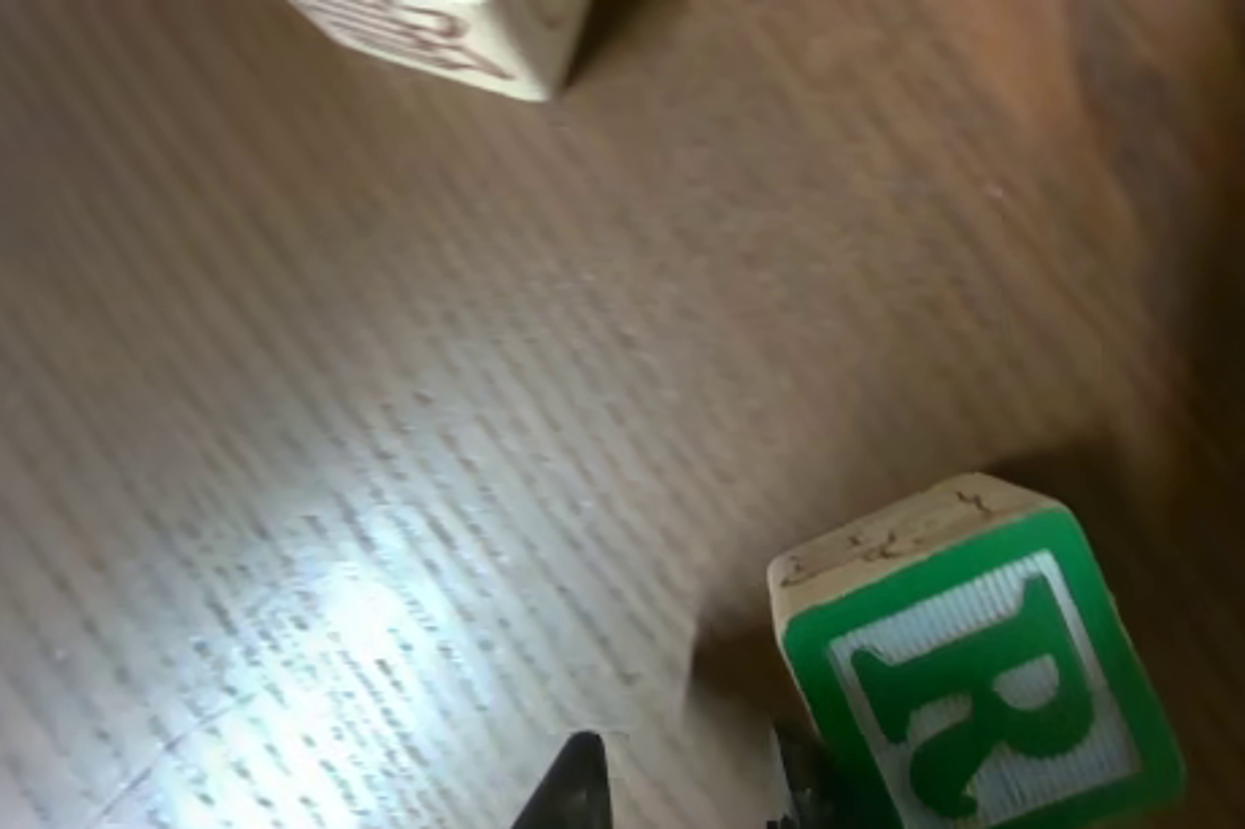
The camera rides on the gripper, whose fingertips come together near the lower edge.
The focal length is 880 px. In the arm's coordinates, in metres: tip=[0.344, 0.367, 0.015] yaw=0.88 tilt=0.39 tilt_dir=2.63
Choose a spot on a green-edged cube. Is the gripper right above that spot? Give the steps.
Green-edged cube: at (962, 662)
Where the gripper would land: (675, 738)
Error right in the image ≈ 0.029 m
Error up in the image ≈ 0.019 m
Image right, in the arm's axes = (cos(yaw), sin(yaw)) = (cos(0.88), sin(0.88)) = (0.637, 0.771)
Image up, in the arm's axes = (-sin(yaw), cos(yaw)) = (-0.771, 0.637)
Move = error right × image right + error up × image up = 0.029 × (0.637, 0.771) + 0.019 × (-0.771, 0.637) = (0.004, 0.034) m
New position = tip + move = (0.344, 0.367) + (0.004, 0.034) = (0.348, 0.401) m
Distance to move = √(0.004² + 0.034²) = 0.034 m
Lined up (within 0.02 m)? 0.034 ≥ 0.02, so no
